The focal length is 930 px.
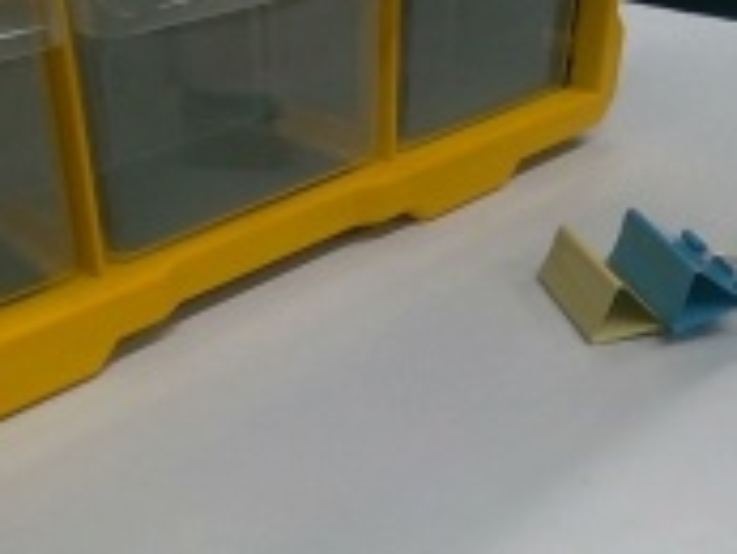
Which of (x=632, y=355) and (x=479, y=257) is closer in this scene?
(x=632, y=355)

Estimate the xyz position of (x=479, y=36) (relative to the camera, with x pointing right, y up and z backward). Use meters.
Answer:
(0.041, 0.091, -0.359)

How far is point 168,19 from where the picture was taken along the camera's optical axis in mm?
240

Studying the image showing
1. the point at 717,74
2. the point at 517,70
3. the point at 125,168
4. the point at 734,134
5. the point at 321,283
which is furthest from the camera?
the point at 717,74

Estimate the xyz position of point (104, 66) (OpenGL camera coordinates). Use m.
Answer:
(-0.070, 0.055, -0.241)

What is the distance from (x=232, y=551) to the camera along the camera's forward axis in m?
0.21

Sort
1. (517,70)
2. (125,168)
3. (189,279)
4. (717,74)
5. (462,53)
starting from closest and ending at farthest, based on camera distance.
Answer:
(125,168) → (189,279) → (462,53) → (517,70) → (717,74)

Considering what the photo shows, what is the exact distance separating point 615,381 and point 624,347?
0.062 feet

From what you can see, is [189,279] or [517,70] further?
[517,70]

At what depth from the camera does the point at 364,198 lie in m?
0.32

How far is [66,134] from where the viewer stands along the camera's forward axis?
9.49 inches

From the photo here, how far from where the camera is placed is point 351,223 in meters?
0.33

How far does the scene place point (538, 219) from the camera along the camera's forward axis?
0.35 m

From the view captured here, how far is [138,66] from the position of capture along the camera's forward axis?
0.819ft

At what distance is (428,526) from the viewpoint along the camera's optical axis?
0.21m

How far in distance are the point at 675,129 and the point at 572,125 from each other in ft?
0.22

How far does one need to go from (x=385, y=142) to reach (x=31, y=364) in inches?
5.89

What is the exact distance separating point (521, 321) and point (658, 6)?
1.499ft

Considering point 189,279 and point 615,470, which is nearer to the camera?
point 615,470

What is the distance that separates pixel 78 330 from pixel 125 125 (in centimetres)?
5.8

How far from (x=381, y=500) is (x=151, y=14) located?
135 mm

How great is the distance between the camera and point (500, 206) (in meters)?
0.36

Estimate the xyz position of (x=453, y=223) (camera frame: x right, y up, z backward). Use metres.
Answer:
(0.031, 0.020, -0.352)
